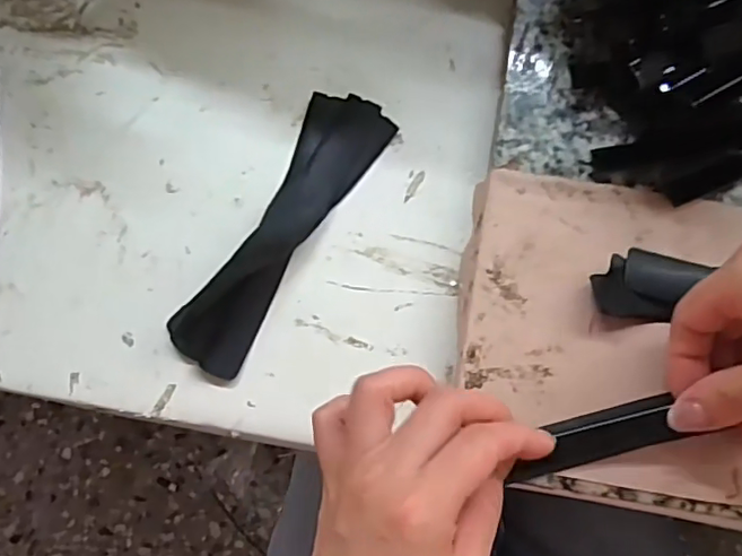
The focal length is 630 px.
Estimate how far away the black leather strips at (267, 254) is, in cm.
34.2
